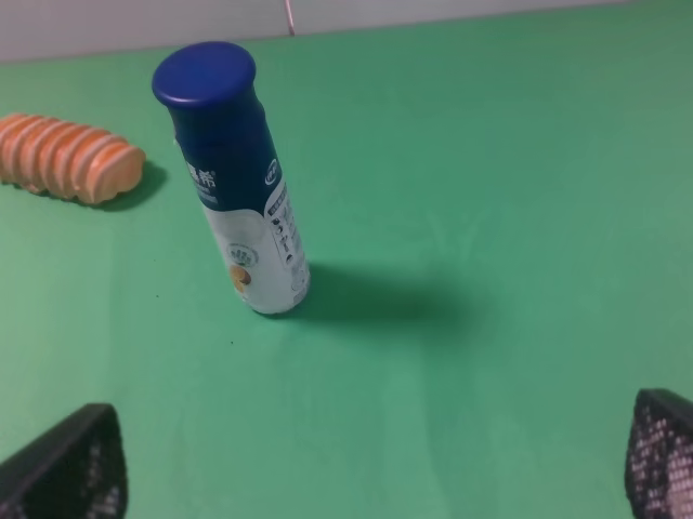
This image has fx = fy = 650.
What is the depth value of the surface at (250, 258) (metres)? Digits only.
0.382
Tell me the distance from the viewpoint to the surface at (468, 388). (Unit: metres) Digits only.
0.385
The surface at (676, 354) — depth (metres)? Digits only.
0.385
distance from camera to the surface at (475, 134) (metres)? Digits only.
0.531
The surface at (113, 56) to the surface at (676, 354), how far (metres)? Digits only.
0.576
